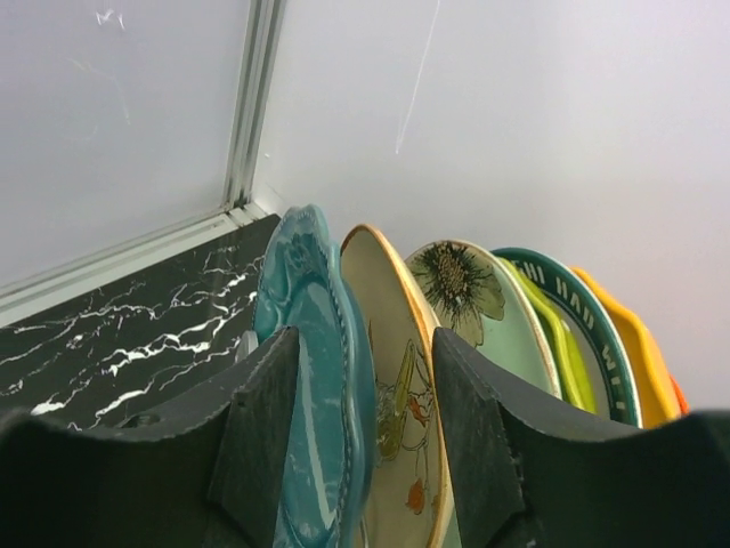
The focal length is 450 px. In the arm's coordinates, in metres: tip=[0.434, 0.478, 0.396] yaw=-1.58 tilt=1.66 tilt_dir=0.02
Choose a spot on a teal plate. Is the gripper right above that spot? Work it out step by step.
Teal plate: at (556, 280)
Spot straight below the gripper: (349, 364)
Error right in the image ≈ 0.117 m
Error up in the image ≈ 0.081 m
Image right, in the arm's axes = (cos(yaw), sin(yaw)) = (cos(-1.58), sin(-1.58)) = (-0.009, -1.000)
Image up, in the arm's axes = (-sin(yaw), cos(yaw)) = (1.000, -0.009)
Move = error right · image right + error up · image up = 0.117 · (-0.009, -1.000) + 0.081 · (1.000, -0.009) = (0.080, -0.118) m
Target = tip + move = (0.434, 0.478) + (0.080, -0.118) = (0.514, 0.360) m
Distance to move = √(0.080² + (-0.118)²) = 0.143 m
Lined up (within 0.02 m)? 0.143 ≥ 0.02, so no
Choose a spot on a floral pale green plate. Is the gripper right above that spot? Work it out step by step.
Floral pale green plate: at (475, 297)
Spot straight below the gripper: (349, 364)
Error right in the image ≈ 0.078 m
Error up in the image ≈ 0.077 m
Image right, in the arm's axes = (cos(yaw), sin(yaw)) = (cos(-1.58), sin(-1.58)) = (-0.009, -1.000)
Image up, in the arm's axes = (-sin(yaw), cos(yaw)) = (1.000, -0.009)
Move = error right · image right + error up · image up = 0.078 · (-0.009, -1.000) + 0.077 · (1.000, -0.009) = (0.076, -0.079) m
Target = tip + move = (0.434, 0.478) + (0.076, -0.079) = (0.510, 0.399) m
Distance to move = √(0.076² + (-0.079)²) = 0.110 m
Lined up (within 0.02 m)? 0.110 ≥ 0.02, so no
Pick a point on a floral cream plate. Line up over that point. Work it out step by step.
Floral cream plate: at (408, 510)
Spot straight below the gripper: (349, 364)
Error right in the image ≈ 0.057 m
Error up in the image ≈ -0.018 m
Image right, in the arm's axes = (cos(yaw), sin(yaw)) = (cos(-1.58), sin(-1.58)) = (-0.009, -1.000)
Image up, in the arm's axes = (-sin(yaw), cos(yaw)) = (1.000, -0.009)
Move = error right · image right + error up · image up = 0.057 · (-0.009, -1.000) + (-0.018) · (1.000, -0.009) = (-0.019, -0.057) m
Target = tip + move = (0.434, 0.478) + (-0.019, -0.057) = (0.415, 0.421) m
Distance to move = √((-0.019)² + (-0.057)²) = 0.060 m
Lined up before moving (within 0.02 m)? 0.060 ≥ 0.02, so no
